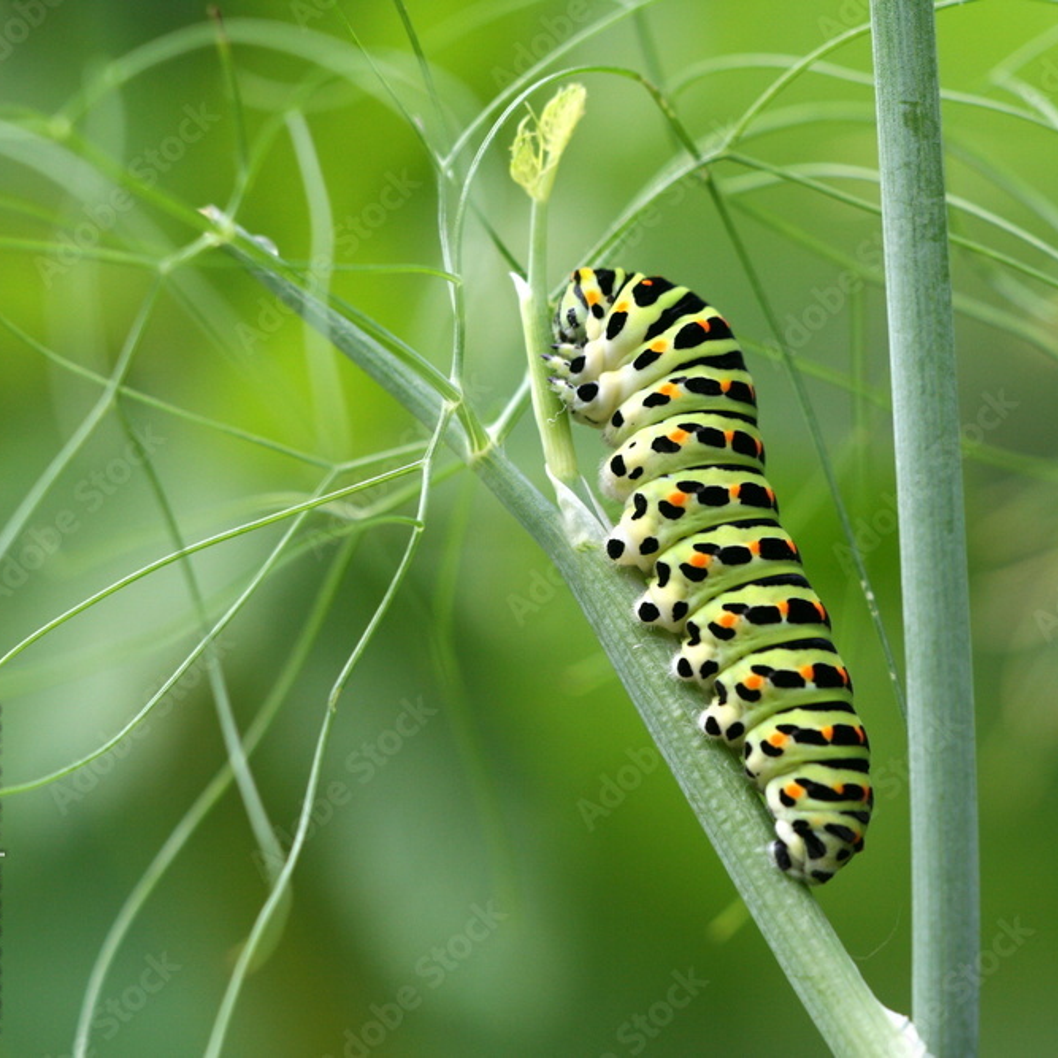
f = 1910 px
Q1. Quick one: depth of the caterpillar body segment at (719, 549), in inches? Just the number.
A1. 4.6

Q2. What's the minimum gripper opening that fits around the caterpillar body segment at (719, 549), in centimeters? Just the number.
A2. 0.9

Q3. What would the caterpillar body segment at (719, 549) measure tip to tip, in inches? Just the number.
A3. 1.5

